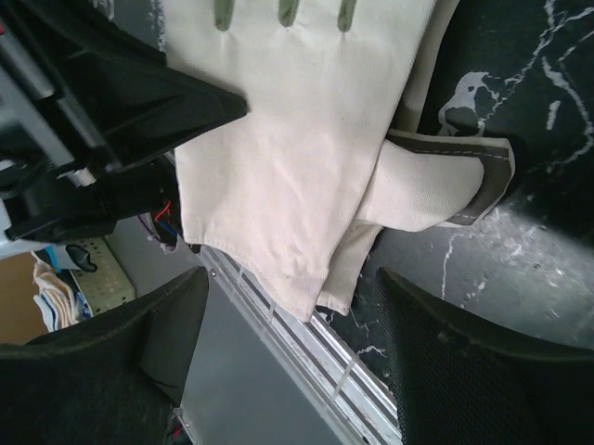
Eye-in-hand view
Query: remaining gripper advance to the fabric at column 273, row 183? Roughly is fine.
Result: Around 9 cm to go.
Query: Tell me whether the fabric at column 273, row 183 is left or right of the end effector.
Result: Left, as far as I can tell.
